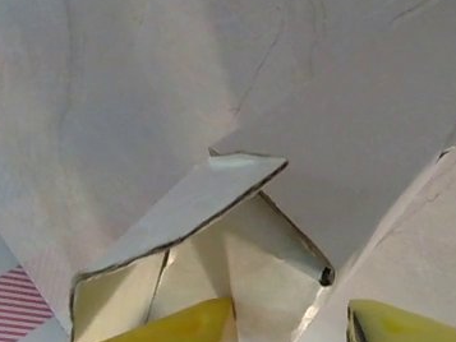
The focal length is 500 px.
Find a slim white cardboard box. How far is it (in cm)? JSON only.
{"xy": [267, 226], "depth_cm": 9.1}
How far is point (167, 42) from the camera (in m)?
0.282
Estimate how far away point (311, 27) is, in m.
0.218
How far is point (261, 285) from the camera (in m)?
0.089
